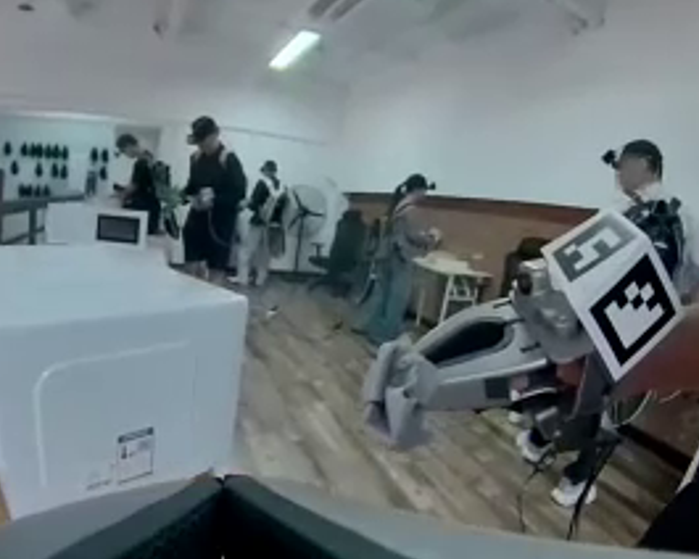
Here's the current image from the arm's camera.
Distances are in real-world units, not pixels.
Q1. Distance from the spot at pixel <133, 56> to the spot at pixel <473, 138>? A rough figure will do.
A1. Roughly 4.3 m.

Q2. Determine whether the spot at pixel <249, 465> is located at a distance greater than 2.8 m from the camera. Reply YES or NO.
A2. NO.

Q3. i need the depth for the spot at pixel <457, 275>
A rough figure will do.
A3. Roughly 3.6 m.

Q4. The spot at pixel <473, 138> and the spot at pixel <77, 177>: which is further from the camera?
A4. The spot at pixel <77, 177>.

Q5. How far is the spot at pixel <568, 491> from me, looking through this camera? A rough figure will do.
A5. Roughly 1.8 m.

